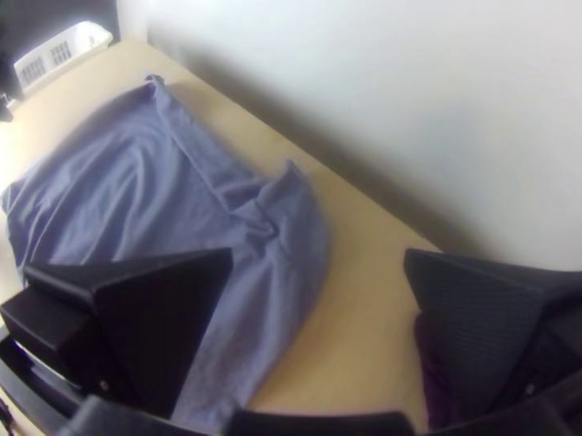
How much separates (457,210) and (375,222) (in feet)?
0.878

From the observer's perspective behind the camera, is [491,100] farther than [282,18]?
No

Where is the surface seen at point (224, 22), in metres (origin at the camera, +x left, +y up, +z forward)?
(0.201, 0.528, 0.610)

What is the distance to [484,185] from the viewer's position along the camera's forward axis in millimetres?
455

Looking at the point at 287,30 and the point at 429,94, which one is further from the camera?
the point at 287,30

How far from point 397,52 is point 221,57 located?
545mm

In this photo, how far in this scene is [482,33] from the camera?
27.9 cm

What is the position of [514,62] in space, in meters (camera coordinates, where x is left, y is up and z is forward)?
(-0.342, 0.232, 0.272)

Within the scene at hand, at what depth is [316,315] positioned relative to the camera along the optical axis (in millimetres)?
339

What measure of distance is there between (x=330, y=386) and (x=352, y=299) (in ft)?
0.402

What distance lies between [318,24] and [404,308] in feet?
1.764

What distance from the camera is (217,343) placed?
0.302m

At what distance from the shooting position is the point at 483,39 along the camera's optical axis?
0.283 metres

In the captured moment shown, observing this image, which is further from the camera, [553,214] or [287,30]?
[287,30]

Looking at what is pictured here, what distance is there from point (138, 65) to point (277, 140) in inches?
16.35

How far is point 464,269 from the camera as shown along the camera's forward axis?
64mm

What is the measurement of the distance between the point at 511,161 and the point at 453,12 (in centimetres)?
28.9

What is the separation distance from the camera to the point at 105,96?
458 mm

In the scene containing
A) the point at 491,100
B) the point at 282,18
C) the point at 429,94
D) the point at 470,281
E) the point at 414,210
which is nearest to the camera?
the point at 470,281

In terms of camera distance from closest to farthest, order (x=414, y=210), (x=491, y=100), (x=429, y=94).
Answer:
(x=491, y=100) → (x=429, y=94) → (x=414, y=210)

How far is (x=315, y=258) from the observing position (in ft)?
1.226

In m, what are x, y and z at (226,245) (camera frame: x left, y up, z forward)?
(0.084, -0.036, 0.358)

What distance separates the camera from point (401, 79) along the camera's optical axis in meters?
0.431
